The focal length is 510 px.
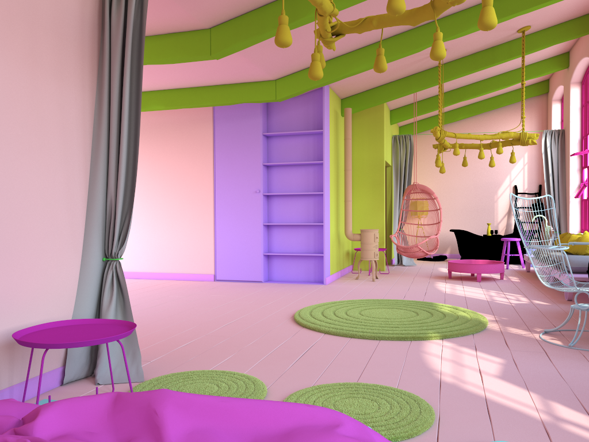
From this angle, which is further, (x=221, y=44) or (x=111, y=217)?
(x=221, y=44)

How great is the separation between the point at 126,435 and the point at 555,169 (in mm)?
10262

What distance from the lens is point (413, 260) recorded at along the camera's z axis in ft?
38.8

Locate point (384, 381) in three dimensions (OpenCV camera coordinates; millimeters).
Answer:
(563, 968, 3188)

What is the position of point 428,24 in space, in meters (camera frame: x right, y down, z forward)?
(1.70, -2.56, 6.45)

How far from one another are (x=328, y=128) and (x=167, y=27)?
3357 millimetres

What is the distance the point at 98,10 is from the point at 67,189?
1.29 m

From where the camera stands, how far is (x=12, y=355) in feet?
9.27

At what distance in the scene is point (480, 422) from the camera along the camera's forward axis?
256 cm

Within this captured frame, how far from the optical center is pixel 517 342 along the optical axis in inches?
164

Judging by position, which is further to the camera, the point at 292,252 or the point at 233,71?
the point at 292,252

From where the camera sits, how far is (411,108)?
34.4ft

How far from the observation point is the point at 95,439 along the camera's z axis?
59.7 inches

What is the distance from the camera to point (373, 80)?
8276mm

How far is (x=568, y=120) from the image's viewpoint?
31.8 feet

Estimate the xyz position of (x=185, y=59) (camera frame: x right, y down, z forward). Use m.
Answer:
(-1.12, -1.72, 5.26)

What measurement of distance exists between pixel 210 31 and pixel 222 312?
9.58 feet

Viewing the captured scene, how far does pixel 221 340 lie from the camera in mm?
4293

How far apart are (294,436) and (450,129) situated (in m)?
11.9

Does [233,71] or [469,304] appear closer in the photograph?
[469,304]

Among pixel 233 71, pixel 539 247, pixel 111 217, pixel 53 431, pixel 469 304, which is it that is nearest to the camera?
pixel 53 431

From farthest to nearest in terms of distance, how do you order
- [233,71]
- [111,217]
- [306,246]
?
[306,246] → [233,71] → [111,217]

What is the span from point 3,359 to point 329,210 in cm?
571
